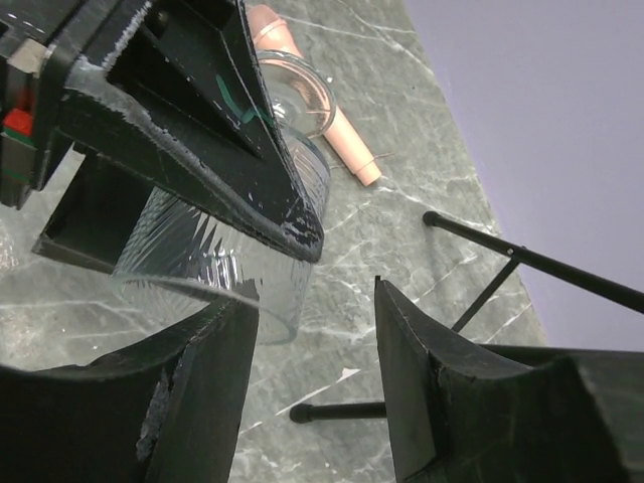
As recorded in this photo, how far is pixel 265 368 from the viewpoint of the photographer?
395mm

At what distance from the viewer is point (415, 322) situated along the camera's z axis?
0.099m

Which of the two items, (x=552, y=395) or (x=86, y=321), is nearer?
(x=552, y=395)

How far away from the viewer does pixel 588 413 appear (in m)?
0.031

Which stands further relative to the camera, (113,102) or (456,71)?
(456,71)

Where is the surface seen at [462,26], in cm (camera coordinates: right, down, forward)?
(17.4, -27.9, 51.3)

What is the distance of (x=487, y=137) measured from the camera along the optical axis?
530 millimetres

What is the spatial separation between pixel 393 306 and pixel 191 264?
2.39 inches

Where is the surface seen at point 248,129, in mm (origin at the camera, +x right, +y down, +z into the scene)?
(-26, -35, 127)

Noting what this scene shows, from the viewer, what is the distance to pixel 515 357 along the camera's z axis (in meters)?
0.324

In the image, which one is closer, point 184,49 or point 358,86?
point 184,49

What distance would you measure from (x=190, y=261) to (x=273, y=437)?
1.067 feet

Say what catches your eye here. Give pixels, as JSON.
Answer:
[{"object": "held glass", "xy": [192, 262]}]

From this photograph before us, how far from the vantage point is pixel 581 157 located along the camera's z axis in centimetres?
43.9

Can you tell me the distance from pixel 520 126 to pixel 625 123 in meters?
0.113

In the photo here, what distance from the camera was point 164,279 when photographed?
0.117m

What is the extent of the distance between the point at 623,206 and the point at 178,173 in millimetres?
477

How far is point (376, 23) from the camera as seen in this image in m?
0.546
